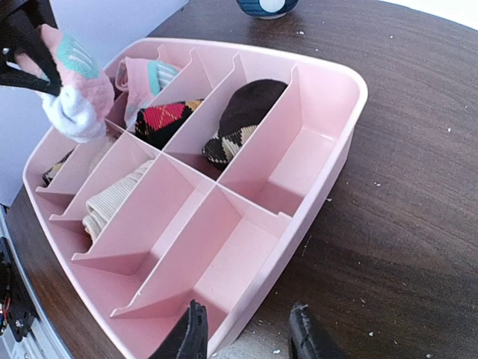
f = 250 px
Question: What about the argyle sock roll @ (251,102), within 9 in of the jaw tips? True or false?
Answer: True.

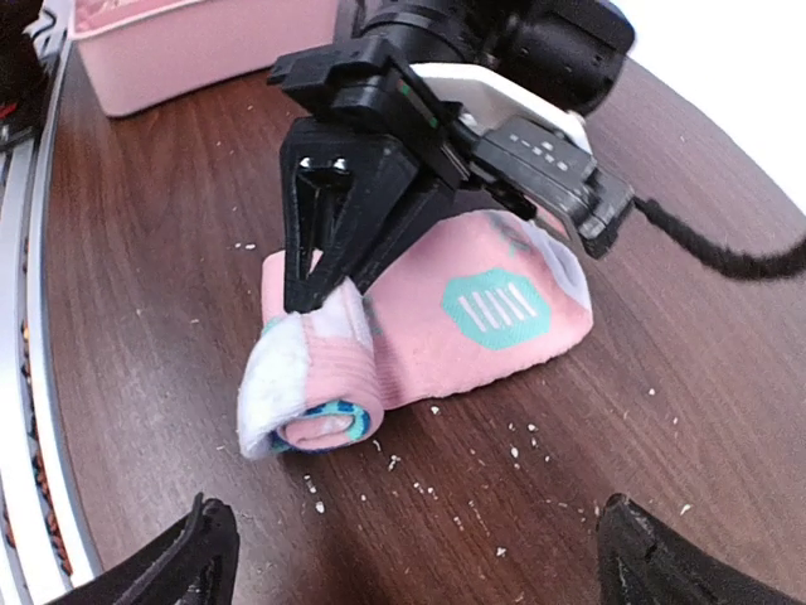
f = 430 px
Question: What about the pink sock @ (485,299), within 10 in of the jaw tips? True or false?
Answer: True.

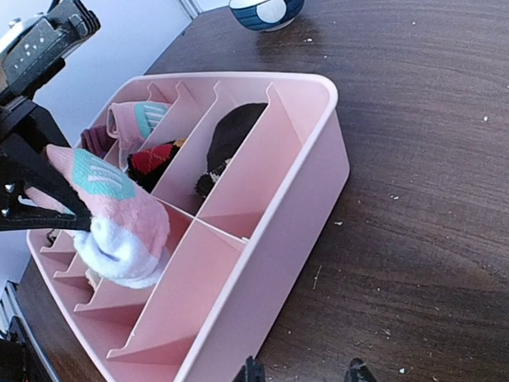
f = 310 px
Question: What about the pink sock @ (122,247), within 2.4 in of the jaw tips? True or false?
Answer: False.

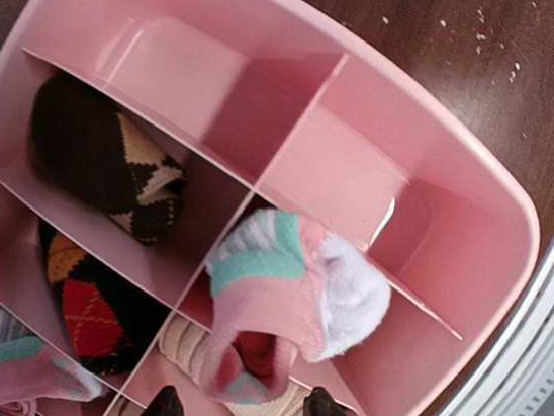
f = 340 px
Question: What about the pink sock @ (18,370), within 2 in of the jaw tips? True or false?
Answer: False.

